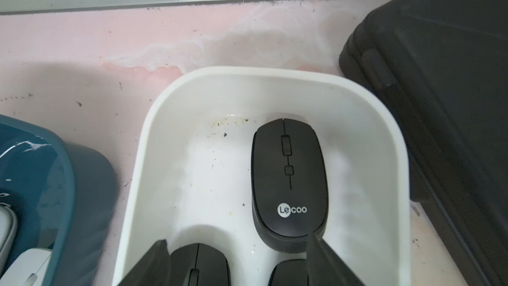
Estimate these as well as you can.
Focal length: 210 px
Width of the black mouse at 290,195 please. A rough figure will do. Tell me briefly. Probably around 2 inches.
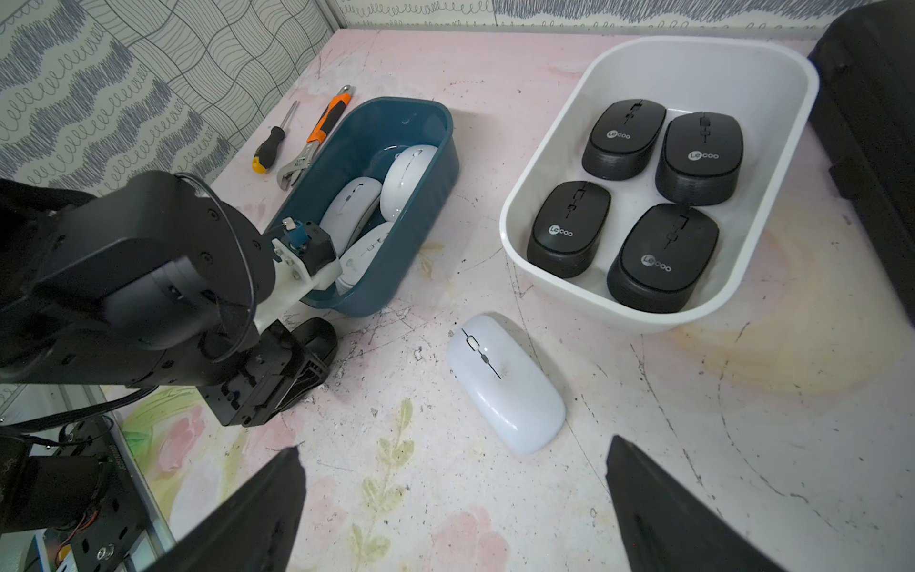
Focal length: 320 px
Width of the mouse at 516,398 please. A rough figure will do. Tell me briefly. Probably around 2 inches.
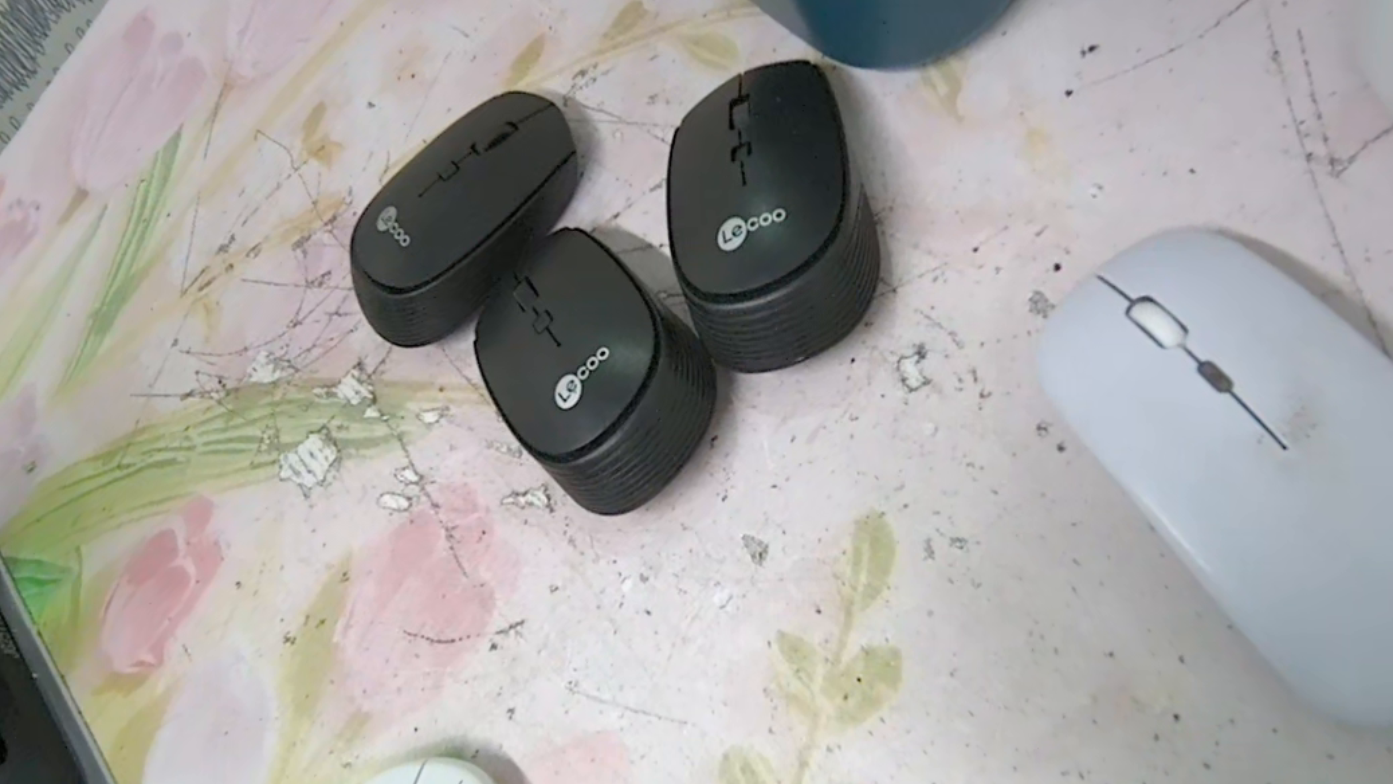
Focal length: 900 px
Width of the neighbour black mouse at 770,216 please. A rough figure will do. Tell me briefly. Probably around 2 inches.
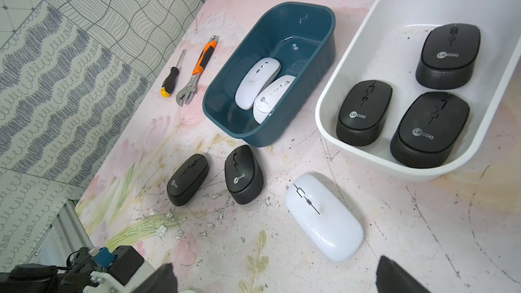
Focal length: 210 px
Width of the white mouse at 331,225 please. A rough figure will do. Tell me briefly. Probably around 2 inches.
